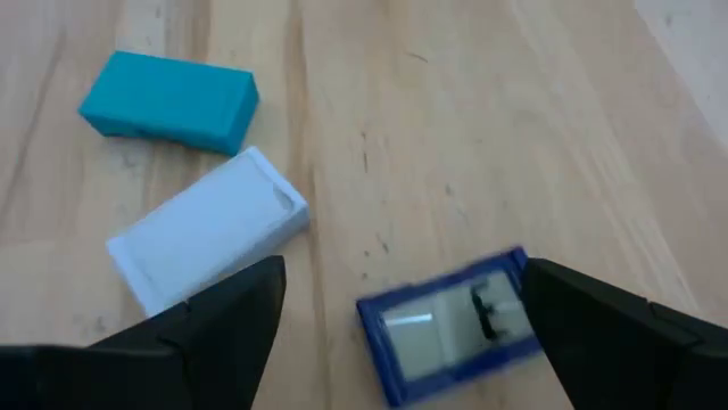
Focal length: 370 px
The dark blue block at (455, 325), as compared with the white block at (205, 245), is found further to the right in the image.
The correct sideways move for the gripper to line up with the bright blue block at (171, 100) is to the left.
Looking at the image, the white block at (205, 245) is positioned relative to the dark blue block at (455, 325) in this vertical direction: up.
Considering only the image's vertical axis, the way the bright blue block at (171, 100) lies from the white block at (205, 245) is up.
